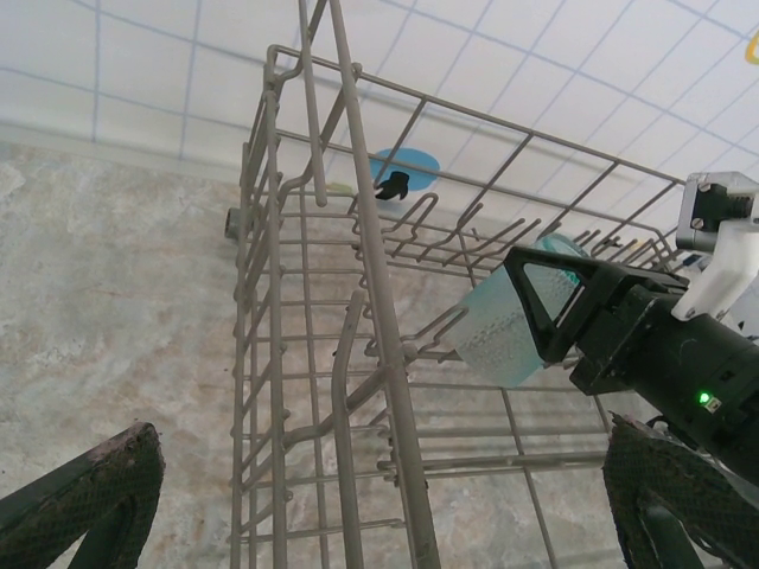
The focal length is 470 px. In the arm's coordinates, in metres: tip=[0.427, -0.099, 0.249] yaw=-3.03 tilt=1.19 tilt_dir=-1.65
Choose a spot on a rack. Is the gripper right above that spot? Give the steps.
Rack: at (312, 302)
Going straight down, the gripper lands at: (281, 525)
Offset right in the picture ≈ 0.040 m
Offset up in the picture ≈ 0.205 m
Picture right, in the arm's axes = (cos(yaw), sin(yaw)) = (cos(-3.03), sin(-3.03)) = (-0.994, -0.111)
Picture up, in the arm's axes = (-sin(yaw), cos(yaw)) = (0.111, -0.994)
Move = offset right × picture right + offset up × picture up = 0.040 × (-0.994, -0.111) + 0.205 × (0.111, -0.994) = (-0.017, -0.208) m
Target = tip + move = (0.427, -0.099) + (-0.017, -0.208) = (0.410, -0.307) m
Distance to move = √((-0.017)² + (-0.208)²) = 0.209 m
Lined up (within 0.02 m)? 0.209 ≥ 0.02, so no
